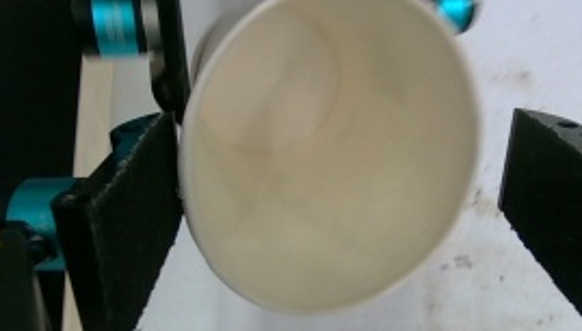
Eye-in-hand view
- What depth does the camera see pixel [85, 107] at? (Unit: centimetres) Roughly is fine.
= 21
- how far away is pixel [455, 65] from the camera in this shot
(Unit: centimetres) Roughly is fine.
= 12
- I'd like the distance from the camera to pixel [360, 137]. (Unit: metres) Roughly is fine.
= 0.15
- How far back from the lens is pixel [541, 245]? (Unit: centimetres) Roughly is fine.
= 9
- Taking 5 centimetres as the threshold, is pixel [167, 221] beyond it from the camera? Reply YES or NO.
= YES.
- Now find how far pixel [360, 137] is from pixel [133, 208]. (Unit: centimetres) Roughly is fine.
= 9
